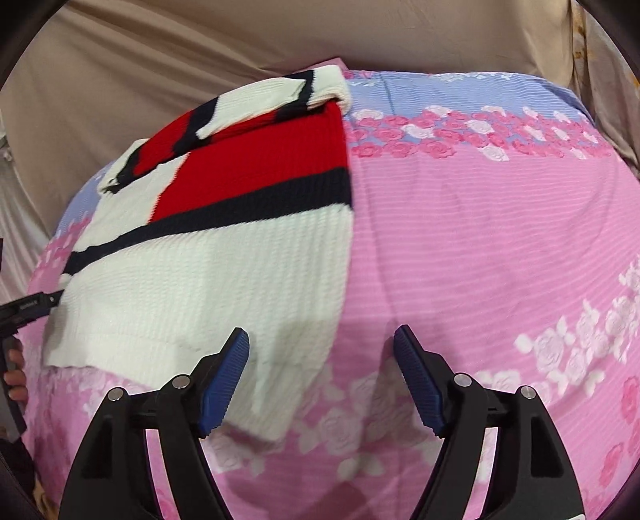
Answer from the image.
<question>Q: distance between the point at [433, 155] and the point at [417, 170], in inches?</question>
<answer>Somewhere around 1.3 in.</answer>
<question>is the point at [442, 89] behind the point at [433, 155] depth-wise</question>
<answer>Yes.</answer>
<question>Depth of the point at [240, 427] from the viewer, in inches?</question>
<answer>Roughly 4.2 in.</answer>
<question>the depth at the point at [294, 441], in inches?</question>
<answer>Around 3.9 in.</answer>
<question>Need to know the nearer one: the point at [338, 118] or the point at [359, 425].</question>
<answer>the point at [359, 425]</answer>
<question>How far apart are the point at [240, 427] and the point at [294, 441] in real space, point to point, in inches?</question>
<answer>1.2 in or so.</answer>
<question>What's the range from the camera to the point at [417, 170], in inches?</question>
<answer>About 7.4 in.</answer>
